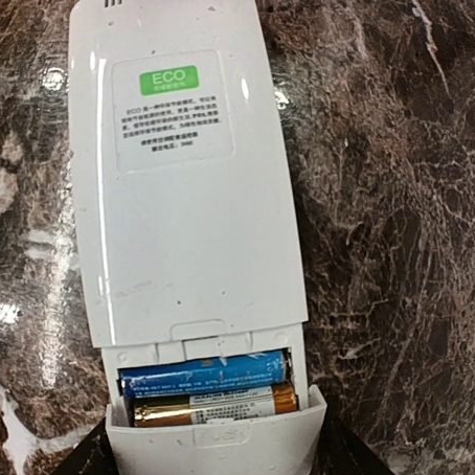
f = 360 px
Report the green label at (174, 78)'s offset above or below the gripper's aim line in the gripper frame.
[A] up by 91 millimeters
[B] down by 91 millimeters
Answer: [A] up by 91 millimeters
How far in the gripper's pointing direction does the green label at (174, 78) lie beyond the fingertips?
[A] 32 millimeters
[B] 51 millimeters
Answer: [A] 32 millimeters
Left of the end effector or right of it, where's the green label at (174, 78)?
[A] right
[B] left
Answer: [B] left
